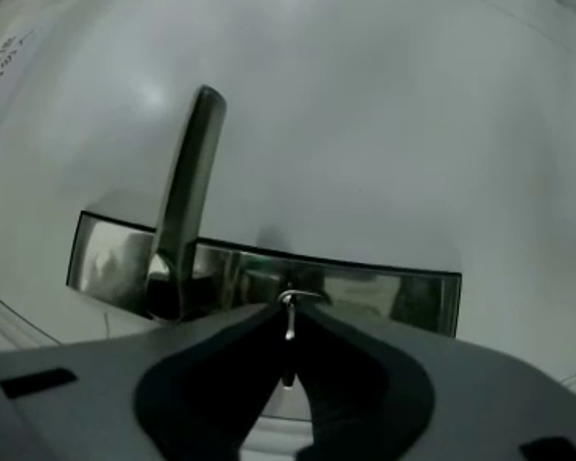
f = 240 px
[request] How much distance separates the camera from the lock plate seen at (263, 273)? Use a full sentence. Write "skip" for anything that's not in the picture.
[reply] The z-distance from the camera to the lock plate seen at (263, 273) is 6.7 inches.
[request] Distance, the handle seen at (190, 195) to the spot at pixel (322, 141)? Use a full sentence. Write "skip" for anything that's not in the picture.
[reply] The segment joining the handle seen at (190, 195) and the spot at pixel (322, 141) has a length of 4.6 inches.
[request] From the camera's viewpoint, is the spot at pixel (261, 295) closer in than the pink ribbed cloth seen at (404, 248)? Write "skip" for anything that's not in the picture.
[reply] skip
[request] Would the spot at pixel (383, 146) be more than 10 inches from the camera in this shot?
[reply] no
